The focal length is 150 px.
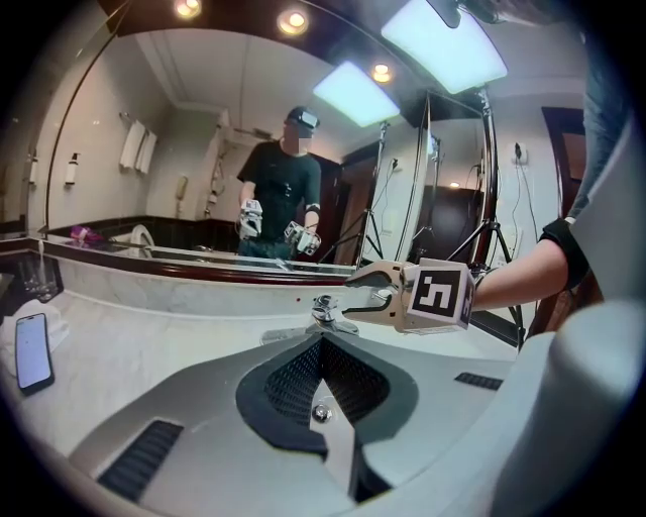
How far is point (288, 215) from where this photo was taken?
981 millimetres

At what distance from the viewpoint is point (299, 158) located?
35.27 inches

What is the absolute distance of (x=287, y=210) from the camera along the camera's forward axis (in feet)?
3.172

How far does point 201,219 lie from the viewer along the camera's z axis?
1501mm

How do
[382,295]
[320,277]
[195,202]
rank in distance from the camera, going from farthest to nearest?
[195,202]
[382,295]
[320,277]

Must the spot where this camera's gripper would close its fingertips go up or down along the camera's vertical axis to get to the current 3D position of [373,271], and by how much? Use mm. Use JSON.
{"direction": "up", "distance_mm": 28}

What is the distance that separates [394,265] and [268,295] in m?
0.301

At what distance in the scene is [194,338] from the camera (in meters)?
0.239

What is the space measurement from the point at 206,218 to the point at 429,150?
7.858 ft

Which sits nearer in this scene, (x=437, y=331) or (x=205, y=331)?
(x=437, y=331)

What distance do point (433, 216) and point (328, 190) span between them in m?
1.448

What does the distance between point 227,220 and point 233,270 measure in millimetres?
1947

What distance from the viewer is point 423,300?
150mm

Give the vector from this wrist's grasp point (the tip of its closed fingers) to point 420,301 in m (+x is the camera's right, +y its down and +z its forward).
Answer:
(0.107, -0.001, 0.043)

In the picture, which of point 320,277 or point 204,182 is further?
point 204,182

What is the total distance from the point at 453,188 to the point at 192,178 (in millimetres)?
2178

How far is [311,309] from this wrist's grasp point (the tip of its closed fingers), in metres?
0.354

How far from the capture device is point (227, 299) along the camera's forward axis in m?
0.328

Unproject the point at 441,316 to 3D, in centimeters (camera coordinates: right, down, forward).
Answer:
(12.4, 6.2, 12.6)

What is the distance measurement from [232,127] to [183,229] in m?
1.297

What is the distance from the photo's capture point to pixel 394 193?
0.975 meters

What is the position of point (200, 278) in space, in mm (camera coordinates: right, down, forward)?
(-267, 49, 286)

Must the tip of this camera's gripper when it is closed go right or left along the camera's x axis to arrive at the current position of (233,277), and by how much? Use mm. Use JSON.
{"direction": "left", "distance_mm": 207}

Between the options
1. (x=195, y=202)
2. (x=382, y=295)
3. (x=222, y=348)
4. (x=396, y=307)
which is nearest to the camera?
(x=396, y=307)

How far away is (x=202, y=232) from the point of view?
5.288 feet

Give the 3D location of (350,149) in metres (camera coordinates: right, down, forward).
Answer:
(0.379, -1.330, 1.654)

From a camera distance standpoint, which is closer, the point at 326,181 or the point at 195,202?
the point at 195,202
